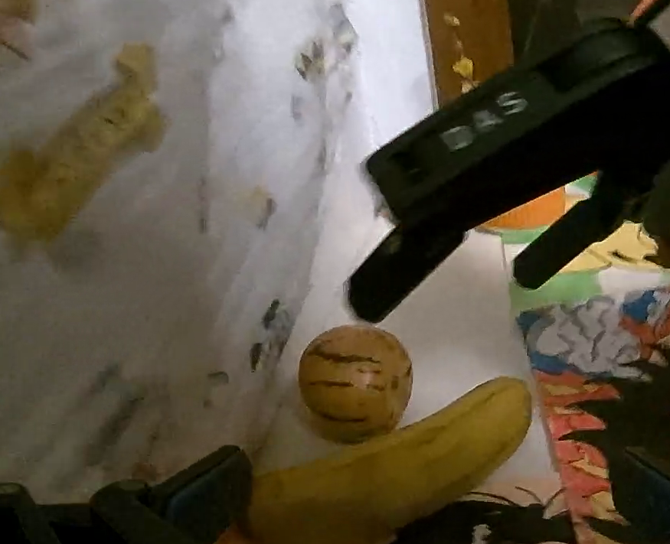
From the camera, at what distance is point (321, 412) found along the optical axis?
23.6cm

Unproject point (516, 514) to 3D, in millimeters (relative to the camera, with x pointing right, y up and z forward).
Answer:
(65, -90, 189)

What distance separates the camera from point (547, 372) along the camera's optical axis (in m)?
0.266

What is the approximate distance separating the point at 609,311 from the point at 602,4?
510 millimetres

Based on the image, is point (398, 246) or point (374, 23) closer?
point (398, 246)

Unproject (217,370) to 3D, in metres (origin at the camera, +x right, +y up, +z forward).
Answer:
(-0.042, -0.034, 0.194)

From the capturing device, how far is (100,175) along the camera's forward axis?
127 millimetres

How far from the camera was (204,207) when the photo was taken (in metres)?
0.187

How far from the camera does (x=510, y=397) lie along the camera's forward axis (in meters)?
0.216

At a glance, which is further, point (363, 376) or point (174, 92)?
point (363, 376)

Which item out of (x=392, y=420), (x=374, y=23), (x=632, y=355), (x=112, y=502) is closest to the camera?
(x=112, y=502)

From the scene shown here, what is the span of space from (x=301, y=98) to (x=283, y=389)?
143 mm

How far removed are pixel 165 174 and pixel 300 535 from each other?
125 millimetres

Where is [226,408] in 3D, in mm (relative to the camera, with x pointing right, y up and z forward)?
(-40, -48, 196)

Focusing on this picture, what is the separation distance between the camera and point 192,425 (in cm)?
16.7

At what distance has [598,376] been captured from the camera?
0.828 ft

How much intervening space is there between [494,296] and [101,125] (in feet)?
0.916

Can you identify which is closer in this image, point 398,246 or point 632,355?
point 398,246

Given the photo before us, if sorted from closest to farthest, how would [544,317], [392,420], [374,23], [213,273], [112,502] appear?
[112,502] → [213,273] → [392,420] → [544,317] → [374,23]

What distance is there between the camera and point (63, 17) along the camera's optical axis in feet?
0.362

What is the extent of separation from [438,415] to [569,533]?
0.221 feet

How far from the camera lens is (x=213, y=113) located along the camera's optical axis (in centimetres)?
21.8

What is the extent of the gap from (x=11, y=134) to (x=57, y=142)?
1.4 cm
